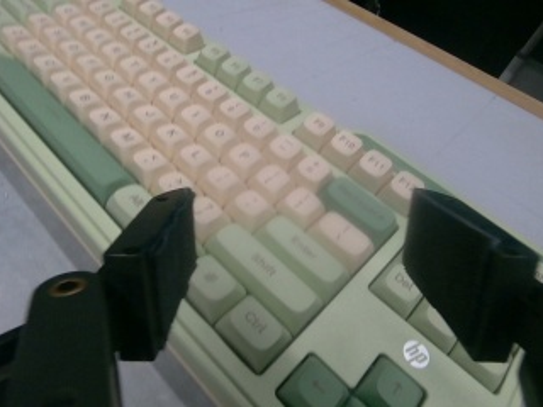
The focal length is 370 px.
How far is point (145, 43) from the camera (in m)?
0.23
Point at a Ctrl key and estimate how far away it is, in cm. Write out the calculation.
Pixel: (250, 328)
Endpoints: (231, 311), (275, 356)
Apparent size = sqrt((275 - 231)**2 + (356 - 311)**2) = 63 px
Actual size ~ 2.1 cm
Depth = focal length * actual size / apparent size = 370 * 2.1 / 63 = 12.3 cm
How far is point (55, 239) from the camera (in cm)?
16.6
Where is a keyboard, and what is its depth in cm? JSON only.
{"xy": [129, 112], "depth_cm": 19.2}
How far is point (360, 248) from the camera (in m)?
0.16
